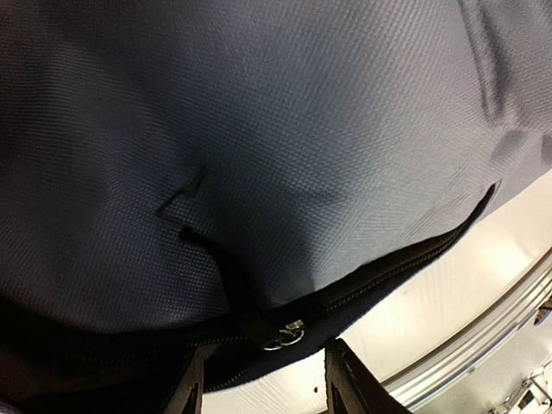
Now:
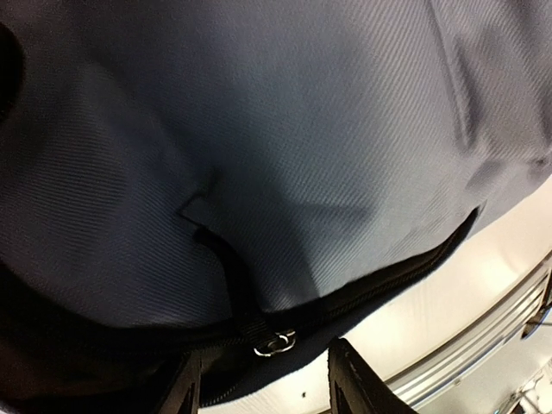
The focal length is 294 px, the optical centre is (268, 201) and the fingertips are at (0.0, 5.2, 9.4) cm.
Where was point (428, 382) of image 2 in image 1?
[440, 373]
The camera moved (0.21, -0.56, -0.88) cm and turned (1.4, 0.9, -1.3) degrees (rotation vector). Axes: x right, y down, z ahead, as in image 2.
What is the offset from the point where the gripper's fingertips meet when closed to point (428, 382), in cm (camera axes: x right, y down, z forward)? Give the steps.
Match in image 1: (440, 373)
Lens distortion: too large to triangulate
Depth: about 24.2 cm
Right of the camera: about 17.1 cm
Down from the camera: about 19.4 cm
Offset = (right, down, depth) - fingertips = (17.1, 19.4, 24.2) - (0.0, 5.2, 9.4) = (17.1, 14.2, 14.8) cm
If I closed now, would that point be between the fingertips? no
